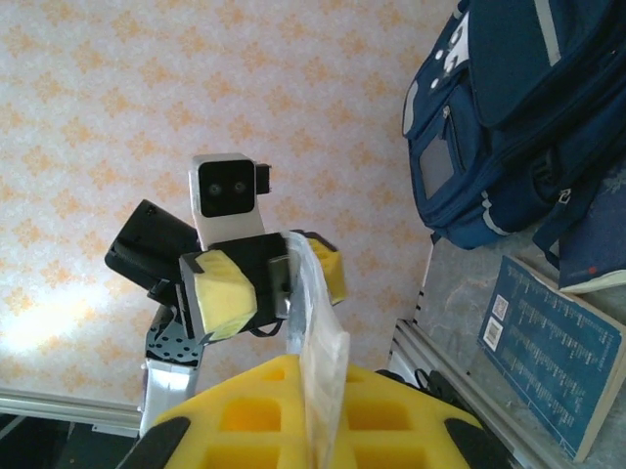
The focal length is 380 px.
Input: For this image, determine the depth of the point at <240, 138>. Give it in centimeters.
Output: Approximately 76.2 centimeters.
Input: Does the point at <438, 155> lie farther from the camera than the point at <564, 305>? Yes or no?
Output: Yes.
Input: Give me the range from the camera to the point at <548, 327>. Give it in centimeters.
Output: Approximately 37.9 centimeters.
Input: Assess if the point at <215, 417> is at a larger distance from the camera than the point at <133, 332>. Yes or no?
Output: No.
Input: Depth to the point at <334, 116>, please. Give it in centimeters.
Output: Approximately 77.4 centimeters.
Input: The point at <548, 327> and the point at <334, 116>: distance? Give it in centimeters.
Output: Approximately 55.0 centimeters.
